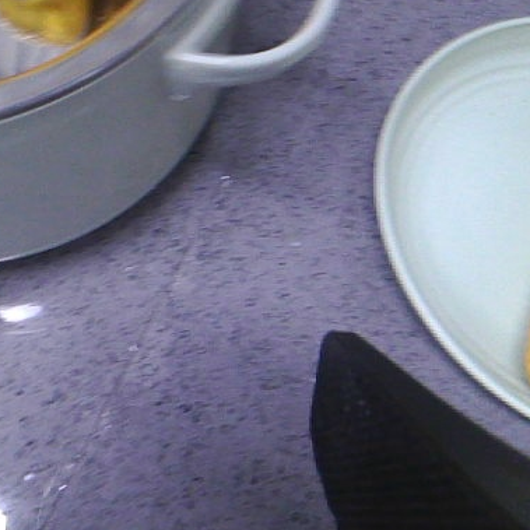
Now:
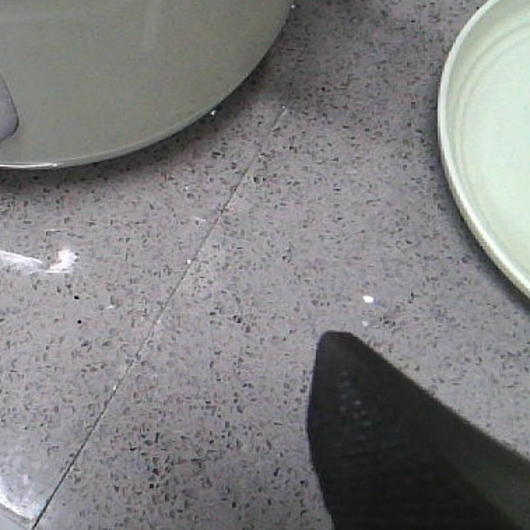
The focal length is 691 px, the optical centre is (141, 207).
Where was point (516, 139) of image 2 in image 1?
[460, 203]
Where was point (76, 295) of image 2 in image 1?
[18, 390]
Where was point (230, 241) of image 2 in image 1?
[174, 324]
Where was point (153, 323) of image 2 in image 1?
[98, 417]
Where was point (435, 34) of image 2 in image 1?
[375, 92]
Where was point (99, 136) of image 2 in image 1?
[27, 238]
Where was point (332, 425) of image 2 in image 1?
on the gripper
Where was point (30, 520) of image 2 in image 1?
out of view
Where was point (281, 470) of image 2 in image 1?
out of view
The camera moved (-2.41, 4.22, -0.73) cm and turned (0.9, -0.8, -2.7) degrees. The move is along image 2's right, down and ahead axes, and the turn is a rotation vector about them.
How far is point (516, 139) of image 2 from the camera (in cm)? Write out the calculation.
Match in image 1: (460, 203)
Lens distortion: small
Corrected for the turn = (460, 203) rotated by (-0.9, 0.8, 2.7) degrees = (471, 229)
Parallax in y = 229 − 139 = 90 px
Pixels from centre = 229 − 207 = 22 px
Depth = (focal length × move down − pixels from centre × move ahead) / parallax = (691 × 4.22 − 22 × (-0.73)) / 90 = (2916.02 − (-16.06)) / 90 = 2932.08 / 90 = 32.6 cm
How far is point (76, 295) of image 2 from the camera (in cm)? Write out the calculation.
Match in image 1: (18, 390)
Lens distortion: small
Corrected for the turn = (18, 390) rotated by (-0.9, 0.8, 2.7) degrees = (19, 395)
Parallax in y = 395 − 295 = 100 px
Pixels from centre = 395 − 207 = 188 px
Depth = (focal length × move down − pixels from centre × move ahead) / parallax = (691 × 4.22 − 188 × (-0.73)) / 100 = (2916.02 − (-137.24)) / 100 = 3053.26 / 100 = 30.5 cm
